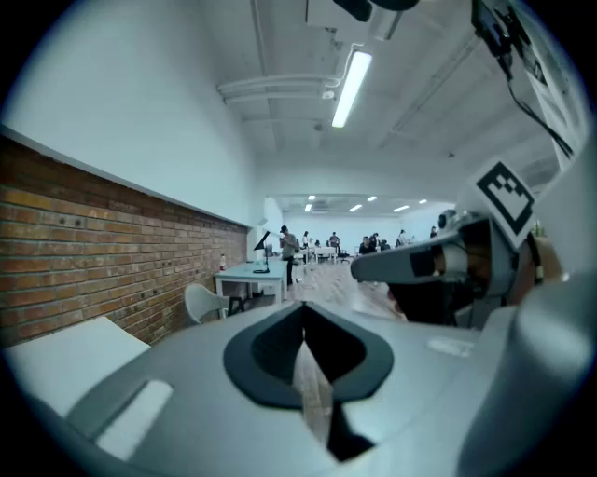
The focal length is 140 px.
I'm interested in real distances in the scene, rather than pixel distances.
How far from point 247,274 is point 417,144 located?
15.882 feet

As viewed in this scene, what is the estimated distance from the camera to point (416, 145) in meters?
2.750

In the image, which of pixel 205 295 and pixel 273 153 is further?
pixel 273 153

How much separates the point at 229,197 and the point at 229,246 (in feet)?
2.399

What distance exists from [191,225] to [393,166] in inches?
163.12

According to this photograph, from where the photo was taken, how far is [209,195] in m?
1.210

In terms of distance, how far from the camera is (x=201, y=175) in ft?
3.443

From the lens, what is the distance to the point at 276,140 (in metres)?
2.538

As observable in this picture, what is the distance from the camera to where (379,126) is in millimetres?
2068

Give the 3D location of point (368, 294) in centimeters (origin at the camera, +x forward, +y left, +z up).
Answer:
(263.1, -145.6, -128.4)

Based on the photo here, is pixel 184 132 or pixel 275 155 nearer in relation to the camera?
pixel 184 132

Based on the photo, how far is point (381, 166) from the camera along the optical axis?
2.937 m

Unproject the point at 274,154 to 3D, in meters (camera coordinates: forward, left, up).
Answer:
(2.926, 0.560, 1.816)

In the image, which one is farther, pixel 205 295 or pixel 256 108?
pixel 256 108

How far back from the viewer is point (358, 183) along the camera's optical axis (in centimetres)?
290.3

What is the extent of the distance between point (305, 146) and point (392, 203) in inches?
167.38

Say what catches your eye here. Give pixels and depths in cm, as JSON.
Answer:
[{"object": "chair", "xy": [202, 300], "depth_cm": 97.3}]

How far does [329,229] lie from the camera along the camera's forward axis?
5773 mm
